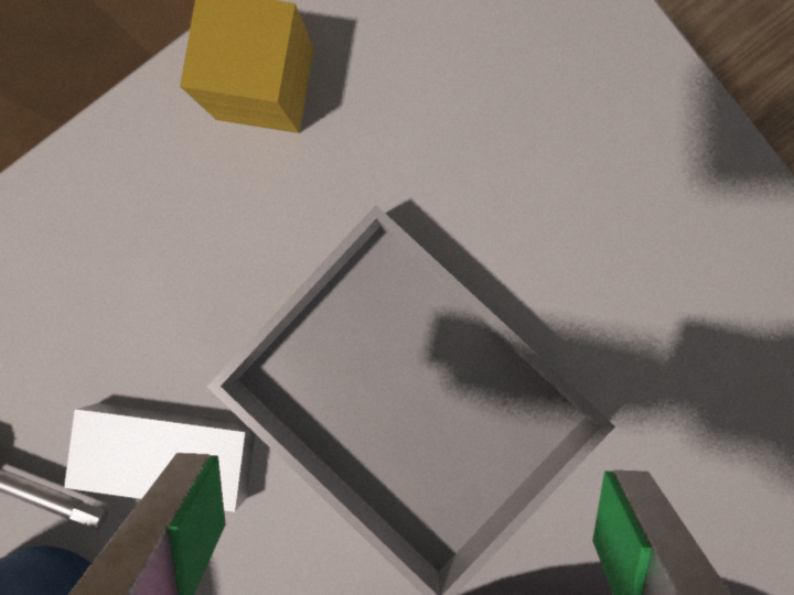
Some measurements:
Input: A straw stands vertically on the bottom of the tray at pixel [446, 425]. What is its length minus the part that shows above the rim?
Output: 0.018m
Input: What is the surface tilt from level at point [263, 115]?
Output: 90 deg
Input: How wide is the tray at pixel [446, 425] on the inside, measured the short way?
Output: 0.077m
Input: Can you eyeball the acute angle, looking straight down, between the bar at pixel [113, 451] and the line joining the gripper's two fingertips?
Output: 5 deg
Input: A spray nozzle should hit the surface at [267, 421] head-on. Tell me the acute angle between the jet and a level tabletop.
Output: 0 deg
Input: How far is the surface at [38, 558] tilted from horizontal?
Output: 85 deg
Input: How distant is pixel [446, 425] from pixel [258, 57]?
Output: 0.140m
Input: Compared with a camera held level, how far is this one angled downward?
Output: 87 deg
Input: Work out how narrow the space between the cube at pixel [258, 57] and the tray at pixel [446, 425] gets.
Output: 0.044m
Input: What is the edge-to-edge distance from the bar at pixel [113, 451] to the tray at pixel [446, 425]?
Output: 0.005m
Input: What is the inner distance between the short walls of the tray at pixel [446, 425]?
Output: 0.101m
